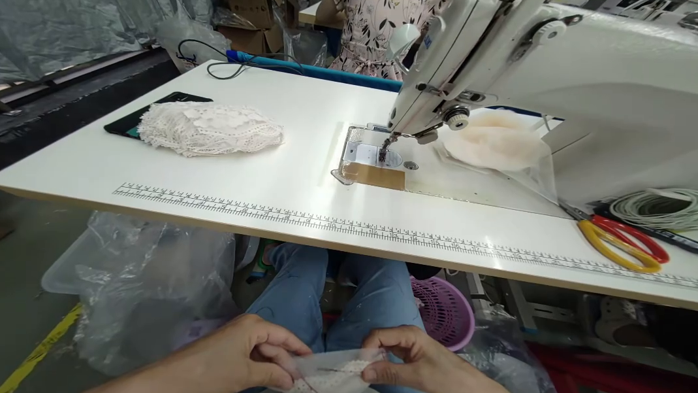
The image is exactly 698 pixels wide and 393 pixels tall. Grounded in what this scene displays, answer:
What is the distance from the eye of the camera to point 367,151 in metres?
0.354

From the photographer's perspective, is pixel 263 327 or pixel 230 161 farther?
pixel 230 161

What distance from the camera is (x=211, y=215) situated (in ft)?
0.695

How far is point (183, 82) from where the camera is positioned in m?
0.366

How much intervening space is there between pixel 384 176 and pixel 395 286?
0.292 m

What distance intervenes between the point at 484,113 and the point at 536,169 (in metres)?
0.159

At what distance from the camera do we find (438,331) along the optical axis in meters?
0.825

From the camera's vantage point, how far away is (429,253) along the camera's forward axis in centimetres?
25.0

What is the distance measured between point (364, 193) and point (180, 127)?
0.262m

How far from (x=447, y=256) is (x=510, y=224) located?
0.432ft

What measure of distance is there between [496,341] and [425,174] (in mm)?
975

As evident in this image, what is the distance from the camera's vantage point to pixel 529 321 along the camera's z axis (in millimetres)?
993

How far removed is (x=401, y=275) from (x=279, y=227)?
321 mm

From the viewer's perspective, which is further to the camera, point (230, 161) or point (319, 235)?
point (230, 161)

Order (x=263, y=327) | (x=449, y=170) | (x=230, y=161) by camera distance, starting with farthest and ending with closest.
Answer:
(x=449, y=170)
(x=230, y=161)
(x=263, y=327)

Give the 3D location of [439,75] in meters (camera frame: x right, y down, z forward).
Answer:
(0.081, -0.147, 0.206)

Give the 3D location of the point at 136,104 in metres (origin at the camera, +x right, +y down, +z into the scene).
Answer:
(-0.345, -0.199, 0.293)

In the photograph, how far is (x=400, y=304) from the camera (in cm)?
38.8

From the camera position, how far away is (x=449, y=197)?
0.325m

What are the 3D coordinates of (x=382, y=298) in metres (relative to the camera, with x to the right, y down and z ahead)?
(0.063, 0.263, 0.401)

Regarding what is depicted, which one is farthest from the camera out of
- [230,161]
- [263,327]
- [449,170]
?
[449,170]

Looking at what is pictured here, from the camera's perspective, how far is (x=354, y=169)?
31.7cm
